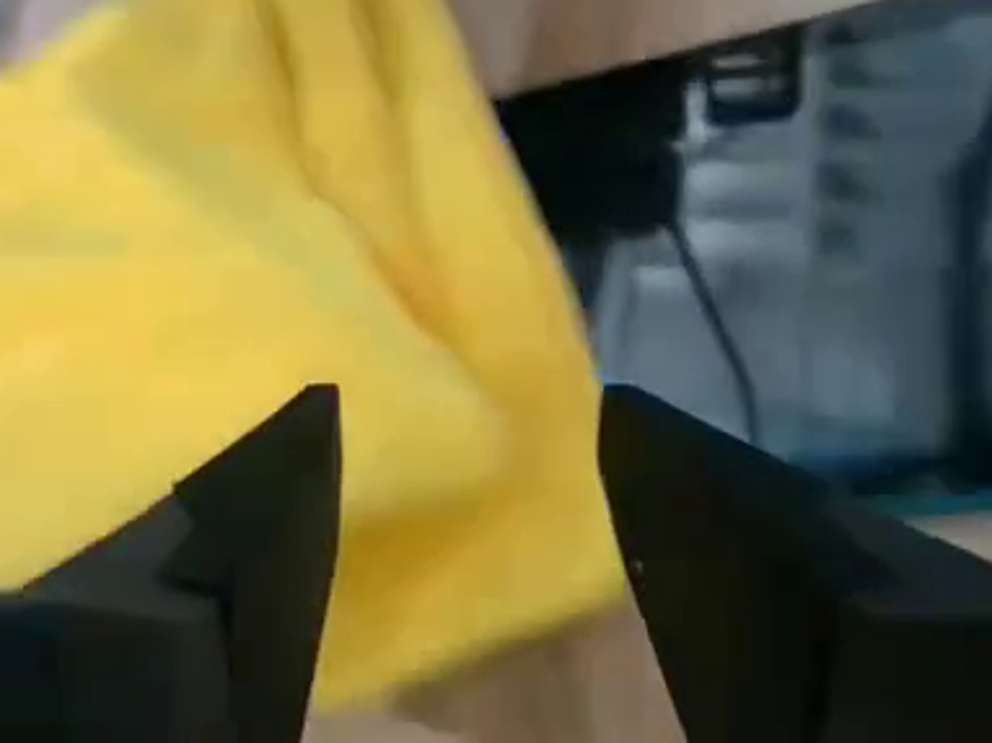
Q1. Need the left-right offset of the yellow cloth at (236, 226) wrt the fingertips.
A1. For the yellow cloth at (236, 226): 49 millimeters left.

Q2. Measured only along the gripper's pointing direction, how far away from the fingertips is the yellow cloth at (236, 226)?
A2. Still 89 millimeters.

Q3. Find the gripper-frame vertical offset from the pointing axis to the yellow cloth at (236, 226).
A3. A correction of 2 millimeters up.

